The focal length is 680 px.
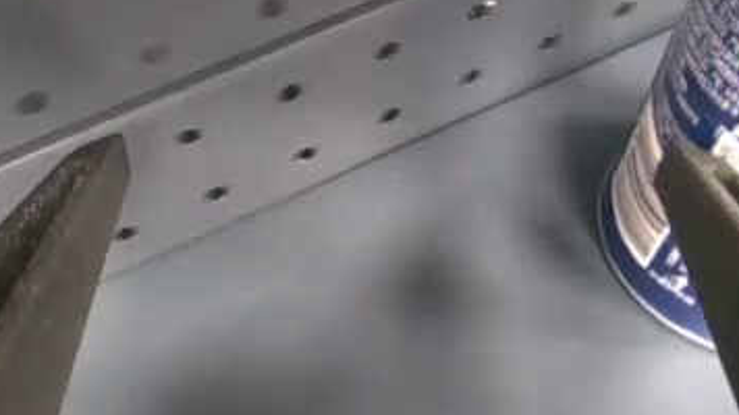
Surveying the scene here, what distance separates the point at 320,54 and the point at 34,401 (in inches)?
3.35

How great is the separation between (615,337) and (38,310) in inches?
4.92

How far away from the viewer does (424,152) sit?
182 millimetres

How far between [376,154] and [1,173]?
9.0cm

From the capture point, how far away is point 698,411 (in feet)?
0.49

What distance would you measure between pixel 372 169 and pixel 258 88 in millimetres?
49

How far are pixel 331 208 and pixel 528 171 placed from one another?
0.173ft

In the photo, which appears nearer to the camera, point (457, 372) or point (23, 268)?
point (23, 268)

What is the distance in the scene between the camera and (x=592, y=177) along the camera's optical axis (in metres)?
0.18

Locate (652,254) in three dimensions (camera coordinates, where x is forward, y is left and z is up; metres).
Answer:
(0.154, -0.063, -0.010)

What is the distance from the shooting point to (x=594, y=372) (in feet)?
0.51

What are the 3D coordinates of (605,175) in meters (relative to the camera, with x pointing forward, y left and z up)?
(0.179, -0.061, 0.008)

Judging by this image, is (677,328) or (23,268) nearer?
(23,268)

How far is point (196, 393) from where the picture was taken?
6.02 inches

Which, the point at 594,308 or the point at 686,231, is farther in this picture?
the point at 594,308

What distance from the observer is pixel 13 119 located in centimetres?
11.6

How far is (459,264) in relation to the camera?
0.555 ft

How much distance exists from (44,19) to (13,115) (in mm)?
21

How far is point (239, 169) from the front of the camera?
6.16 inches

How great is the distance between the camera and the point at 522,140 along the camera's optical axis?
18.4 cm

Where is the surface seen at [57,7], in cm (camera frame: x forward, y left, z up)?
(10.4, 4.9, 3.2)
